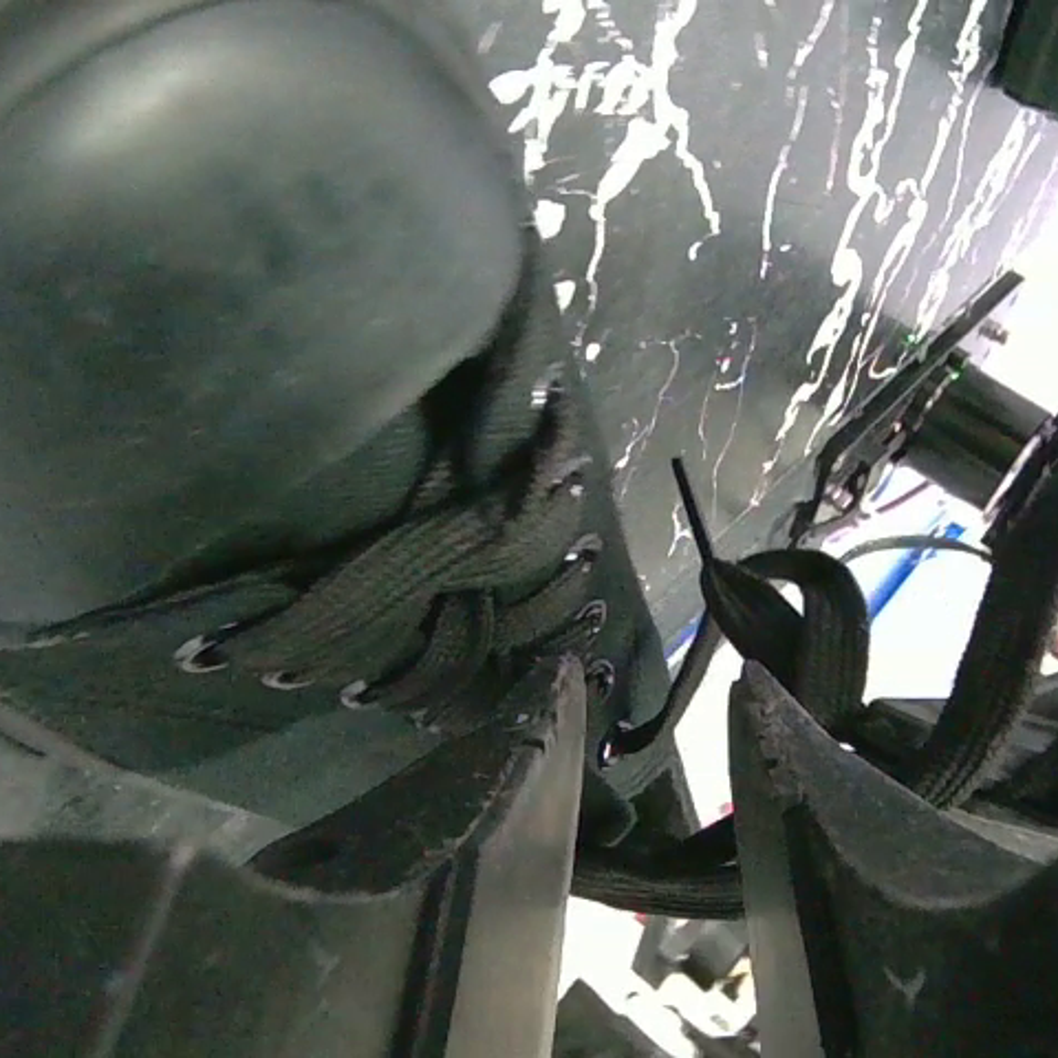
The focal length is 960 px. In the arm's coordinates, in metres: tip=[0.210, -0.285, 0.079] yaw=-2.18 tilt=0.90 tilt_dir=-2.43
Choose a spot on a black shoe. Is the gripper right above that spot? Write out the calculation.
Black shoe: at (184, 508)
Where the gripper would land: (589, 606)
Error right in the image ~ -0.036 m
Error up in the image ~ 0.065 m
Image right, in the arm's axes = (cos(yaw), sin(yaw)) = (cos(-2.18), sin(-2.18)) = (-0.572, -0.820)
Image up, in the arm's axes = (-sin(yaw), cos(yaw)) = (0.820, -0.572)
Move = error right * image right + error up * image up = -0.036 * (-0.572, -0.820) + 0.065 * (0.820, -0.572) = (0.074, -0.008) m
Target = tip + move = (0.210, -0.285) + (0.074, -0.008) = (0.284, -0.293) m
Length of the move = sqrt(0.074**2 + (-0.008)**2) = 0.074 m
Lined up (within 0.02 m)? 0.074 >= 0.02, so no
